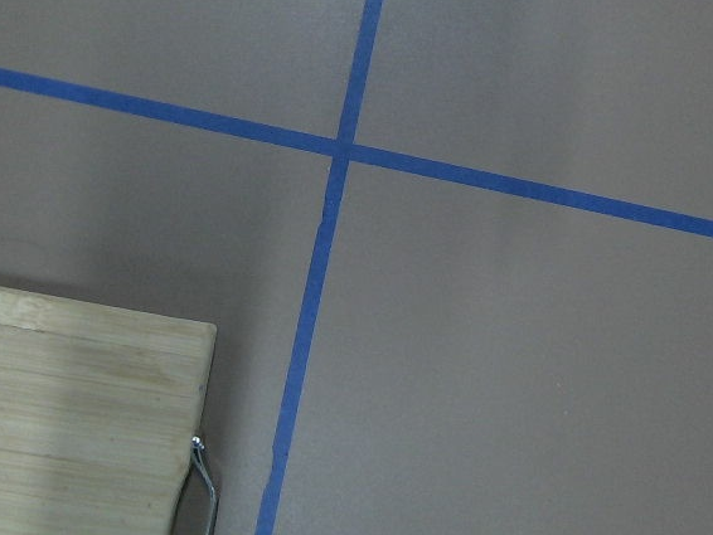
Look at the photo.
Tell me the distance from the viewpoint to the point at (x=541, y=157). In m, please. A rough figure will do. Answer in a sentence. Seen from the camera, the point at (x=541, y=157) lies at a depth of 0.35 m.
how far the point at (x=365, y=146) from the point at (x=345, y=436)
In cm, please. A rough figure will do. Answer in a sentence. As the crow flies, the point at (x=365, y=146) to the point at (x=345, y=436) is 17 cm.
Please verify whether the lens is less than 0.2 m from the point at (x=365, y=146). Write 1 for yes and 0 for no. 0
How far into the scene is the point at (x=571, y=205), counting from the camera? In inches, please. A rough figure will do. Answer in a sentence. The camera sees the point at (x=571, y=205) at a depth of 14 in.
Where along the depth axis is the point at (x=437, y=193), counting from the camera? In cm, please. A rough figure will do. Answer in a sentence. From where the picture was taken, the point at (x=437, y=193) is about 35 cm away.
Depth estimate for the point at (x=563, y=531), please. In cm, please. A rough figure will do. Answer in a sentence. The camera is separated from the point at (x=563, y=531) by 35 cm.
